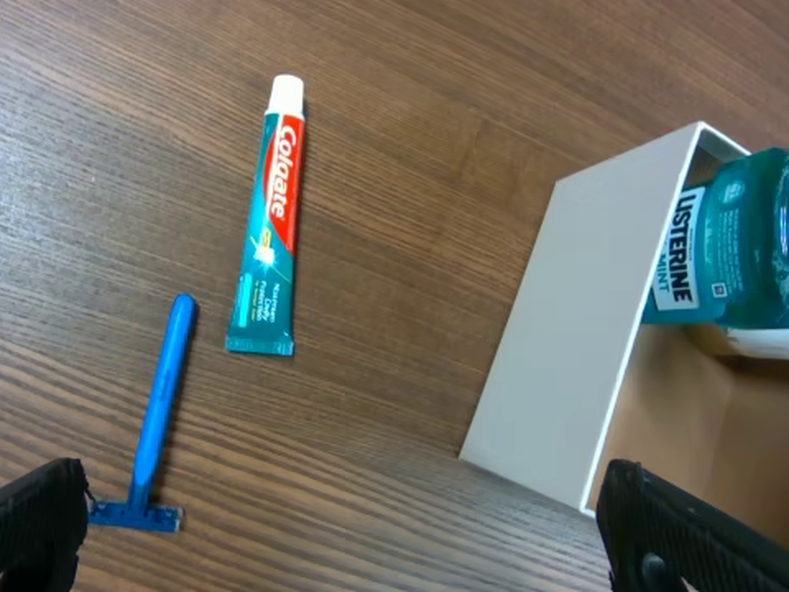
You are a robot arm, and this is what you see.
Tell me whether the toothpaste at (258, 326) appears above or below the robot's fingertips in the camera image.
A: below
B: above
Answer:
B: above
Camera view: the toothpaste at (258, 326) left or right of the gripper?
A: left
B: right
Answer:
A: left
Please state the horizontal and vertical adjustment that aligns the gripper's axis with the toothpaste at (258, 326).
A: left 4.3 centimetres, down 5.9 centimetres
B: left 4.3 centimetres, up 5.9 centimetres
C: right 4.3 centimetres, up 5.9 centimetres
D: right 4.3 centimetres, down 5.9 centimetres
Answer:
A: left 4.3 centimetres, down 5.9 centimetres
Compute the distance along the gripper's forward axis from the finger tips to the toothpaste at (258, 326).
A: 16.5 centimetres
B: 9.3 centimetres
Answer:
A: 16.5 centimetres
